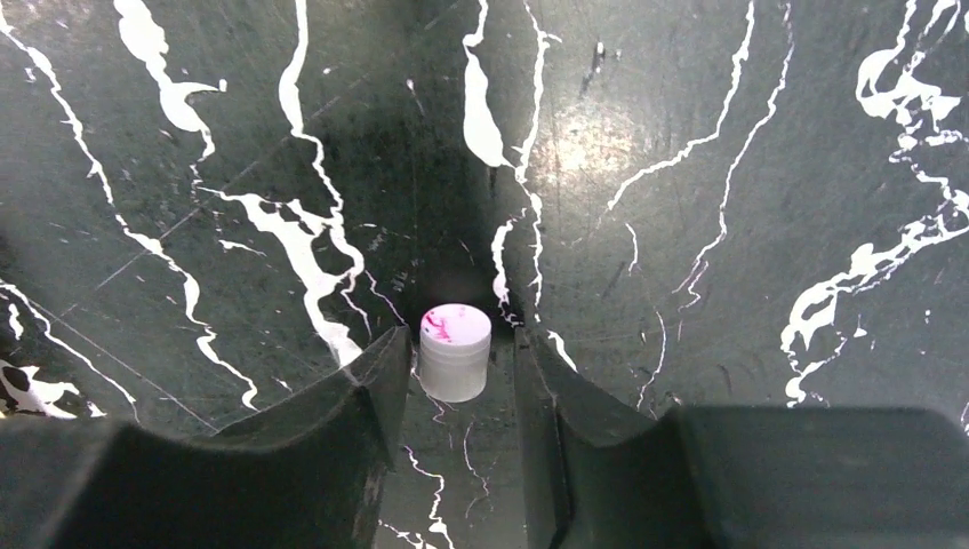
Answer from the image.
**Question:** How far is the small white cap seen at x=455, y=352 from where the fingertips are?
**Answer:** 0.3 inches.

